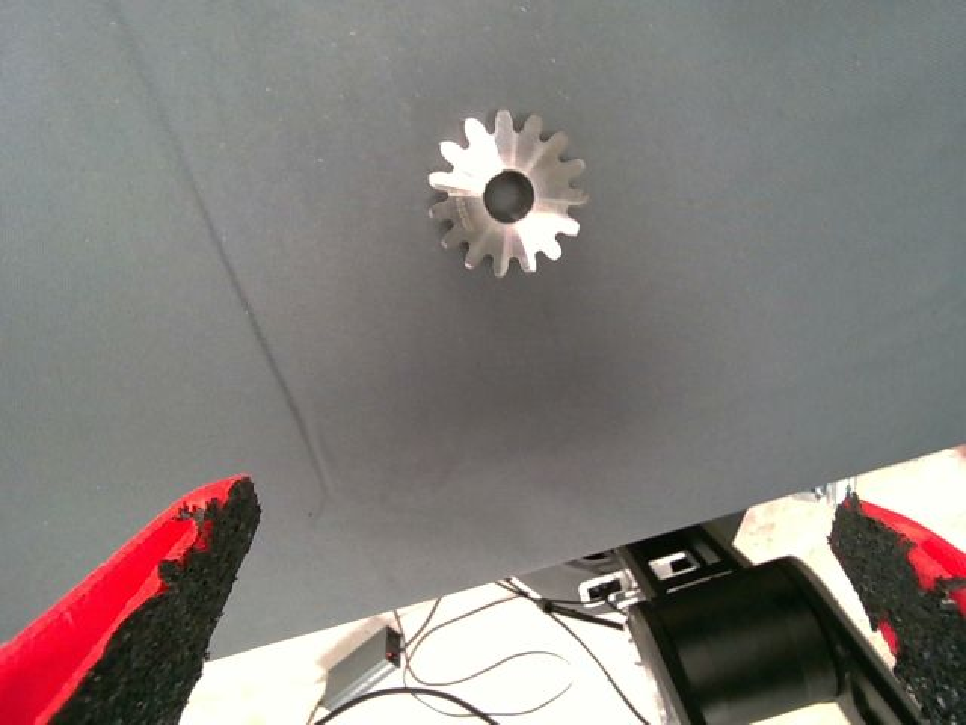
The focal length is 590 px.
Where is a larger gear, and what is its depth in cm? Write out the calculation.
Position in the image: (509, 191)
Edge pixels: (504, 110), (511, 260)
Span in the image = √((511 − 504)² + (260 − 110)²) = 150 px
True span ≈ 4.6 cm
Depth = focal length × true span / span in the image = 590 × 4.6 / 150 = 18.1 cm
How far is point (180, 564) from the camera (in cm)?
7.3
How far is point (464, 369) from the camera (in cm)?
24.4
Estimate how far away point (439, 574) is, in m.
0.283
